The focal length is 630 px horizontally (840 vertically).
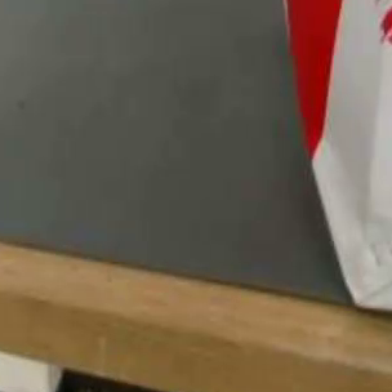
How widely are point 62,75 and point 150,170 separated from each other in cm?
10.7

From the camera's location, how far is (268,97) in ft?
1.130

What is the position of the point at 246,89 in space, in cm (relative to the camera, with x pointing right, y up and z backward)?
(2.8, 4.4, -35.0)

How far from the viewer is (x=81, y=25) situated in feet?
1.402

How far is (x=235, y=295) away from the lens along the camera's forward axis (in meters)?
0.217

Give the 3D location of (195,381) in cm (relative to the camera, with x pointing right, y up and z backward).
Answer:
(-0.1, -4.6, -21.2)

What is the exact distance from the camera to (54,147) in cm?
29.4

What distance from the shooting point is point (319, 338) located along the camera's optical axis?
20.3 centimetres

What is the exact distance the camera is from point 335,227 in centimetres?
21.6

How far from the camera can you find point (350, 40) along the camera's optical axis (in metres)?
0.198

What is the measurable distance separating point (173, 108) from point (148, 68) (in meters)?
0.049

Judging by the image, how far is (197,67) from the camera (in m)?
0.377

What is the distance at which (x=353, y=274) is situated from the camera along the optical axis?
0.205 meters

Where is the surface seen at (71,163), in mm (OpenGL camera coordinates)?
(-57, 11, -284)
